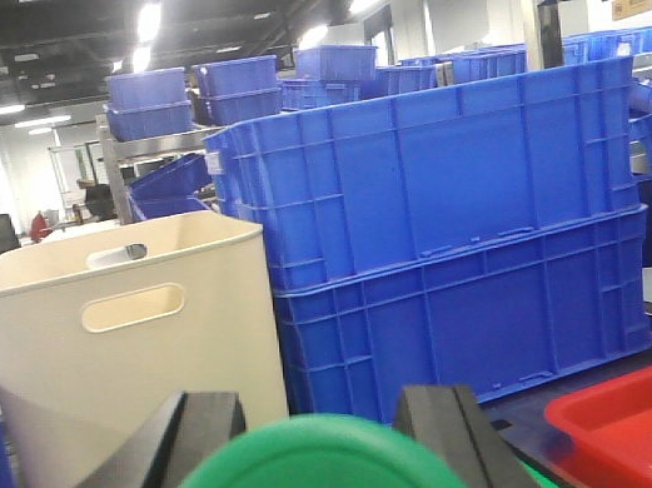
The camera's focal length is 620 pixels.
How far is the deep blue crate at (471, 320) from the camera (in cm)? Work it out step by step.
True size ≈ 15.8 cm
Edge pixels: (456, 253), (490, 398)
Size in the image = sqrt((490 - 456)^2 + (398 - 253)^2) = 149 px
Distance = focal length * true size / size in the image = 620 * 15.8 / 149 = 65.7 cm
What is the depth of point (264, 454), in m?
0.076
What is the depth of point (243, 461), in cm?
7.5
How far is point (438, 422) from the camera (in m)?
0.106
